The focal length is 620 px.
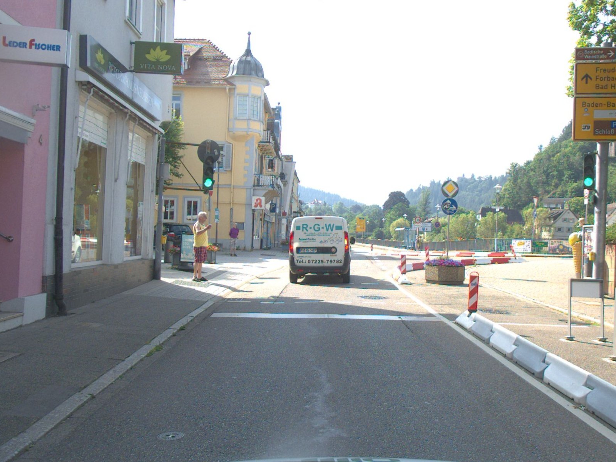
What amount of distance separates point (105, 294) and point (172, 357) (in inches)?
198

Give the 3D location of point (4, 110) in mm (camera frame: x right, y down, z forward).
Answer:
(-3743, -1412, 7716)

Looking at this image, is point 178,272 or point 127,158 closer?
point 127,158

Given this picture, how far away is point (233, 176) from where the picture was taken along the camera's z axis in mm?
41567

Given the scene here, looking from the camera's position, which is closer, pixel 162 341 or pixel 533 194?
pixel 162 341

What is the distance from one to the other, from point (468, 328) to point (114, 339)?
535cm

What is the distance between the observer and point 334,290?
1522 cm

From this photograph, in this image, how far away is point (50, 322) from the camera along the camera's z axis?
8.96 meters

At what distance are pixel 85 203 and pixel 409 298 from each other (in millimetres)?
7075

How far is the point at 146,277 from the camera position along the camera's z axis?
14860mm

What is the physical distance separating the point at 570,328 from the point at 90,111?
29.8 feet

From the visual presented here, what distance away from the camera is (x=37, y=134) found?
8951 millimetres

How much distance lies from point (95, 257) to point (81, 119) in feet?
9.15

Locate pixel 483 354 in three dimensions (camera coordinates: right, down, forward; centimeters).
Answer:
(217, 146, 769)

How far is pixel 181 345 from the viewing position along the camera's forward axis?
8.12 metres

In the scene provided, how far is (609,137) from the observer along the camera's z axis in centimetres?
1536

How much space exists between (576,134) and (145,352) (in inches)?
489

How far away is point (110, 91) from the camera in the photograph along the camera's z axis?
11243 mm

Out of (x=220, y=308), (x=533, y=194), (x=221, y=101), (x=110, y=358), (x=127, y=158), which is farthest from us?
(x=221, y=101)

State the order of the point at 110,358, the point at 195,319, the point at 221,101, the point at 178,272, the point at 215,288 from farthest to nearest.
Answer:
1. the point at 221,101
2. the point at 178,272
3. the point at 215,288
4. the point at 195,319
5. the point at 110,358

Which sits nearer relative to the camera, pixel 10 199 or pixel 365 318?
pixel 10 199

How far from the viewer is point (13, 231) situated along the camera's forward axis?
852 cm

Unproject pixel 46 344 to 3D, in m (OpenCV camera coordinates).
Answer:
(-3.08, 1.28, 7.38)
